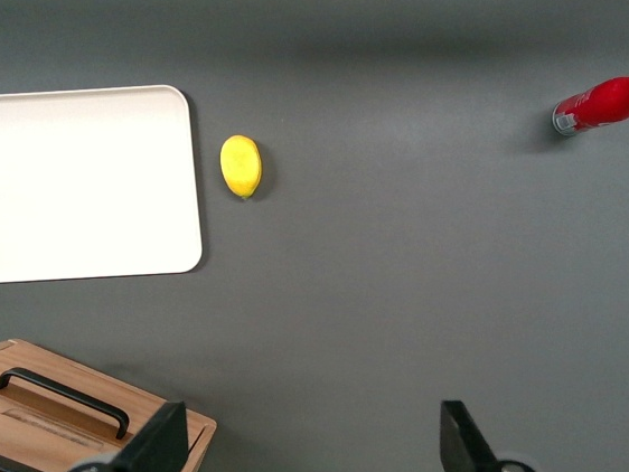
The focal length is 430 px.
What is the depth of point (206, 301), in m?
0.653
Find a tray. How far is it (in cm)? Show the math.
Pixel: (86, 188)
Edges: (77, 91), (88, 276)
Size in the image = sqrt((88 - 77)**2 + (276 - 91)**2) = 185 px
True size ~ 26.8 cm
Distance from the camera = focal length * true size / size in the image = 430 * 26.8 / 185 = 62.3 cm
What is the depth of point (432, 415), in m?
0.686
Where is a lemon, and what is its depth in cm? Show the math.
Pixel: (240, 160)
Edges: (241, 135), (241, 197)
Size in the image = 197 - 135 = 62 px
True size ~ 8.4 cm
Distance from the camera = focal length * true size / size in the image = 430 * 8.4 / 62 = 58.3 cm
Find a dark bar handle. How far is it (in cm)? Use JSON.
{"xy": [3, 462], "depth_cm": 40.6}
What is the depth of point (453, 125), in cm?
62.6
